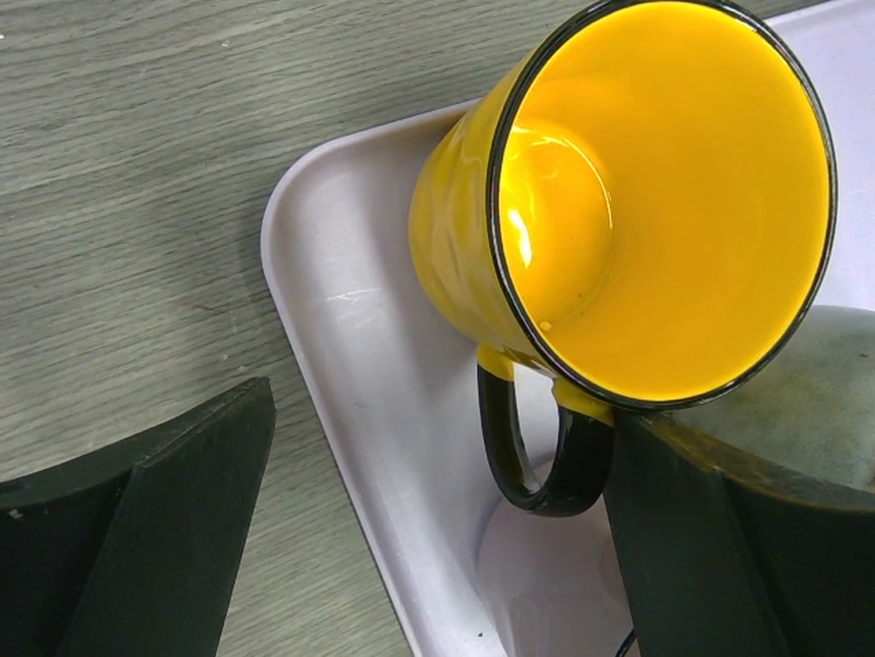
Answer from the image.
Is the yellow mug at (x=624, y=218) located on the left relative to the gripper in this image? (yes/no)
No
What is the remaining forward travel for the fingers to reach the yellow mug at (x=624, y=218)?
6.5 cm
